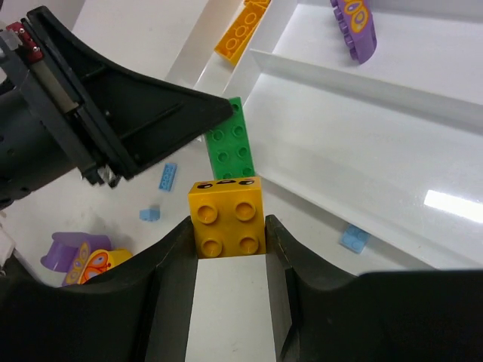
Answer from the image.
With depth measured from the camera, does `depth(the square yellow lego at (225, 207)) > depth(the yellow brick at (232, 45))` hold?
1. yes
2. no
Answer:
2
If the square yellow lego at (225, 207) and the green lego at (227, 141) were towed in a line straight toward the camera, would the green lego at (227, 141) be in front?
1. no
2. yes
Answer:
1
If the gripper traveled in a straight line from the camera to each object, which trip would be shorter, the yellow brick at (232, 45) or the green lego at (227, 141)?
1. the yellow brick
2. the green lego
Answer:
2
